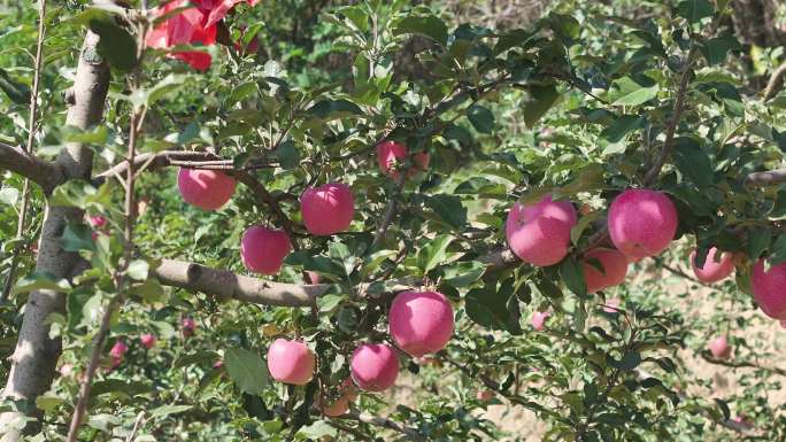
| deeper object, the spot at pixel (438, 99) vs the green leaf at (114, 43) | spot at pixel (438, 99) |
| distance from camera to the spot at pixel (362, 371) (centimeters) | 201 |
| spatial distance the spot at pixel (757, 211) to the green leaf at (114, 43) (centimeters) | 83 |
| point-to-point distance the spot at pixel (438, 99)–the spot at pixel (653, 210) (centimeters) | 41 |
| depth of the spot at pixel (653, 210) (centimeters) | 173 |
